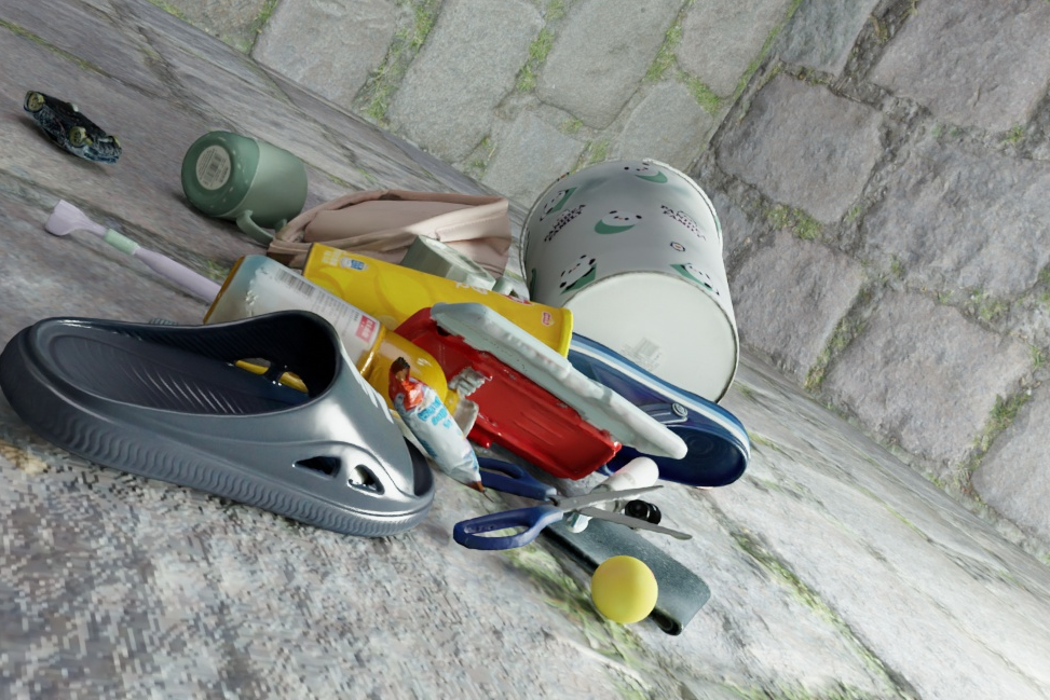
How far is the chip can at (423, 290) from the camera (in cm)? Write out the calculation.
Edge pixels: (303, 271), (569, 343)
True size across the line of sight ≈ 21.7 cm
Size in pixels = sqrt((569 - 303)^2 + (343 - 271)^2) = 276 px
Focal length ≈ 990 px
Depth = focal length * true size / size in pixels = 990 * 21.7 / 276 = 77.8 cm
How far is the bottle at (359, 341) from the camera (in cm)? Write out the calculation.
Edge pixels: (219, 289), (477, 406)
True size across the line of sight ≈ 19.0 cm
Size in pixels = sqrt((477 - 219)^2 + (406 - 289)^2) = 283 px
Depth = focal length * true size / size in pixels = 990 * 19.0 / 283 = 66.5 cm
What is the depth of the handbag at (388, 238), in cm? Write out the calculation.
Edge pixels: (274, 235), (511, 246)
True size across the line of sight ≈ 22.8 cm
Size in pixels = sqrt((511 - 274)^2 + (246 - 235)^2) = 237 px
Depth = focal length * true size / size in pixels = 990 * 22.8 / 237 = 95.2 cm
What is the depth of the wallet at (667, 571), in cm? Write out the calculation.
Edge pixels: (568, 515), (694, 615)
True size across the line of sight ≈ 11.3 cm
Size in pixels = sqrt((694 - 568)^2 + (615 - 515)^2) = 161 px
Depth = focal length * true size / size in pixels = 990 * 11.3 / 161 = 69.5 cm
